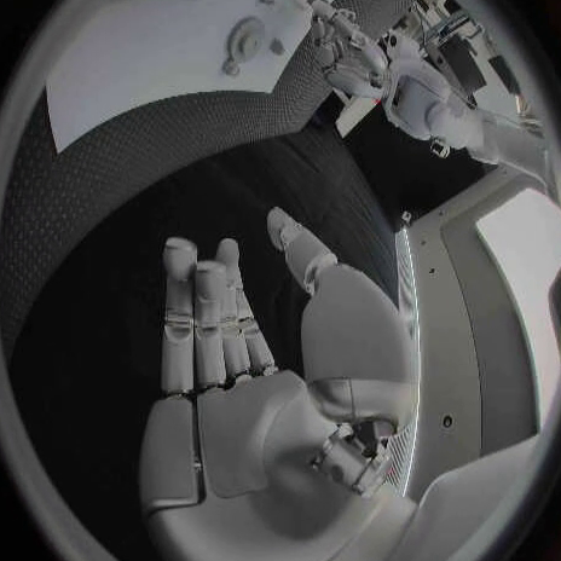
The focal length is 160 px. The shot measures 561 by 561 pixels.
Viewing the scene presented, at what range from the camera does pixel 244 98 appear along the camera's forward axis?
0.242 metres

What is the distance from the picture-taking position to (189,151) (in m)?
0.242

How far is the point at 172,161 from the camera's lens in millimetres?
222

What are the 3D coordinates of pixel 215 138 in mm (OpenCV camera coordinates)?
(-137, -241, 278)

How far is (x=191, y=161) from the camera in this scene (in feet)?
0.888

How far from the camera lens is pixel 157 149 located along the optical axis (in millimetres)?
174

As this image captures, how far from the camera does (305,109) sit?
491 millimetres

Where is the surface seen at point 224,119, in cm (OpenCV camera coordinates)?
(-11.1, -25.6, 25.0)

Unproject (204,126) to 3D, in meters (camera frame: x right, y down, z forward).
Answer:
(-0.137, -0.224, 0.225)

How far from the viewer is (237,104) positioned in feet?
0.794

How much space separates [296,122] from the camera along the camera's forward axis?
55.0cm

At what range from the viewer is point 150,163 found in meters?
0.181
